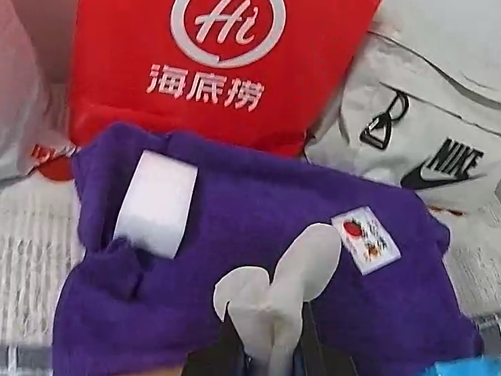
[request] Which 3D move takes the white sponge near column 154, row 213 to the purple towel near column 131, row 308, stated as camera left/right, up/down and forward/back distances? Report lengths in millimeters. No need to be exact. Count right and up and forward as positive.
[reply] (-4, -60, -48)
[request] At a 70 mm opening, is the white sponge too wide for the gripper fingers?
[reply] no
